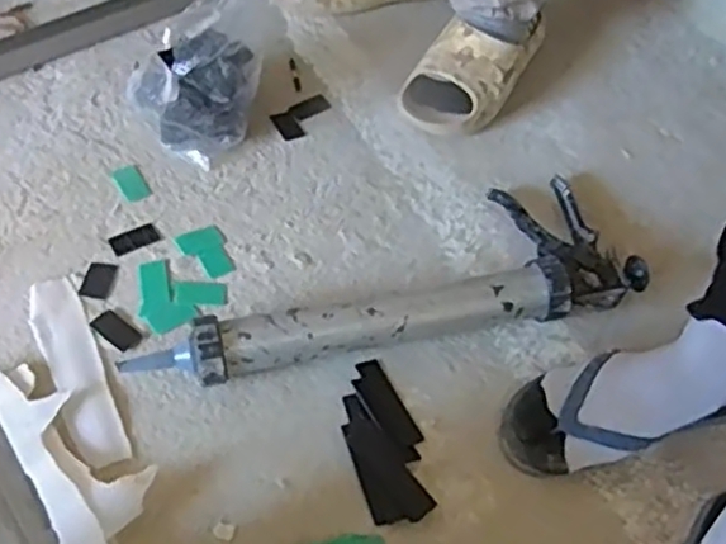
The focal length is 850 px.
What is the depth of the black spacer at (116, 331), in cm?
86.2
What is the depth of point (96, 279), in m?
0.896
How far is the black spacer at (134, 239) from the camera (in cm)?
93.4
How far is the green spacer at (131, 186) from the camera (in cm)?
97.8
